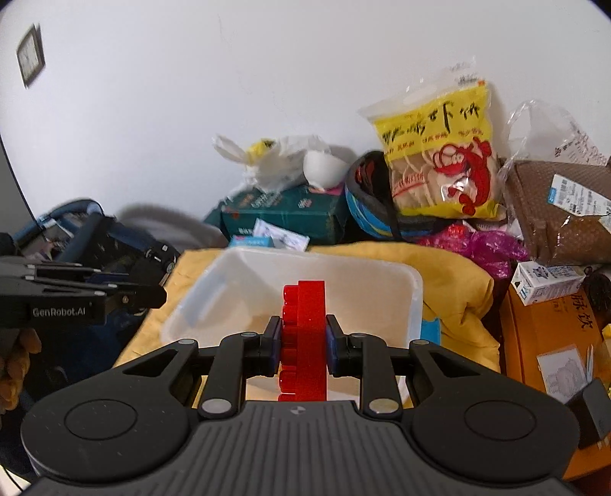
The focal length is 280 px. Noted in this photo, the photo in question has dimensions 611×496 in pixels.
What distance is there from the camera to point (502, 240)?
40.6 cm

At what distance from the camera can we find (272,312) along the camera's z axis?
18.05 inches

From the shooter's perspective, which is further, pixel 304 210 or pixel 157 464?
pixel 304 210

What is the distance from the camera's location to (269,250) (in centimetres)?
39.3

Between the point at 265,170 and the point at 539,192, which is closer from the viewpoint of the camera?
the point at 539,192

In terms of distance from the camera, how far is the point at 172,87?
626mm

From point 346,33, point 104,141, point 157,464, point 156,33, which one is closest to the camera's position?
point 157,464

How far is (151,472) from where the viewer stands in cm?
3.4

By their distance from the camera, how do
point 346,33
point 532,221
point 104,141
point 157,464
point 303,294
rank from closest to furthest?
point 157,464 → point 303,294 → point 532,221 → point 346,33 → point 104,141

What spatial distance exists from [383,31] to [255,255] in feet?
1.623

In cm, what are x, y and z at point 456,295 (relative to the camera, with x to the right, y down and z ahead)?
(21.1, 5.4, 34.9)

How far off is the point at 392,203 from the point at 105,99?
3.115 feet

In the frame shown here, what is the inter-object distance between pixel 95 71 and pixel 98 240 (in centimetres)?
58.9

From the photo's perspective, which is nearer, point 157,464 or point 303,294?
point 157,464

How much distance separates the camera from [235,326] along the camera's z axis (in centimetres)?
42.4

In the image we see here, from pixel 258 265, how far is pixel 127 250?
76.9 cm

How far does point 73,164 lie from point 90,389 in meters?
1.365

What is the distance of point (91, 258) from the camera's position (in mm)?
567

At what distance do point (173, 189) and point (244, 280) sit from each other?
2.099ft

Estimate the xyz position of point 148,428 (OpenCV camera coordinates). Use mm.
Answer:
(-32, 35, 44)

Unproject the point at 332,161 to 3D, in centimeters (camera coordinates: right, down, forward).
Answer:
(6.0, -19.5, 56.1)

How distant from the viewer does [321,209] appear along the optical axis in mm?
558

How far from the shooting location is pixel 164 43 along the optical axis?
0.529 meters
